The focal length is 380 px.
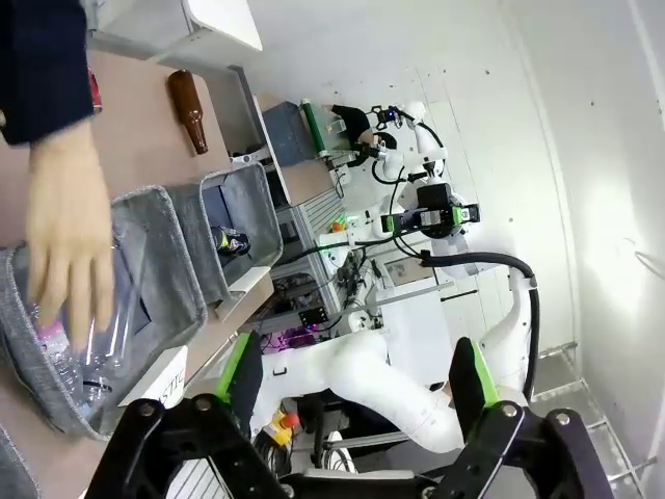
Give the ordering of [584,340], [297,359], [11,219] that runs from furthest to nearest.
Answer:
[584,340], [297,359], [11,219]

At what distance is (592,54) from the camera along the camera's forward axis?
1.655 metres

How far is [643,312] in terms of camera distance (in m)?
1.881

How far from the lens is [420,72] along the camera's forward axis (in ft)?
9.620

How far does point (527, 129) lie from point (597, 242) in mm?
1137

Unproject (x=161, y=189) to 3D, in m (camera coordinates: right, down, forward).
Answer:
(-0.235, -0.090, 0.477)

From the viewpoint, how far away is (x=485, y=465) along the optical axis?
75 mm

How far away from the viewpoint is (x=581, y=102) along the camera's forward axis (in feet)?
6.683

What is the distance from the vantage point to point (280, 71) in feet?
10.518

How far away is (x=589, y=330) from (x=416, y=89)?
271.7 cm

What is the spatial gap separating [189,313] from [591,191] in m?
2.848

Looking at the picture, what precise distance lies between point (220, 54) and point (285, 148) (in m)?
1.715

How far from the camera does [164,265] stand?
530 mm

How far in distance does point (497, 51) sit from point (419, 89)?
0.790 metres

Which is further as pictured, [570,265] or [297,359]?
[570,265]

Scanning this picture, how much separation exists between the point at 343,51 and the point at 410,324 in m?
2.422

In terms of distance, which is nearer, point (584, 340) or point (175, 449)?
point (175, 449)

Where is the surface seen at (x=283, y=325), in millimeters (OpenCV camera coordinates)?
(-287, 414, 2164)

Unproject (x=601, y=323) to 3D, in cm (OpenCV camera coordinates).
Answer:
(231.6, 59.3, 263.1)

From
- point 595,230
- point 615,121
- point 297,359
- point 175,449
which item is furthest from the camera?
point 595,230

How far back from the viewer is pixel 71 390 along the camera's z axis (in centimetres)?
35.6

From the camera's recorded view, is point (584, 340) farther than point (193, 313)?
Yes

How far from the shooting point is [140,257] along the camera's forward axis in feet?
1.703
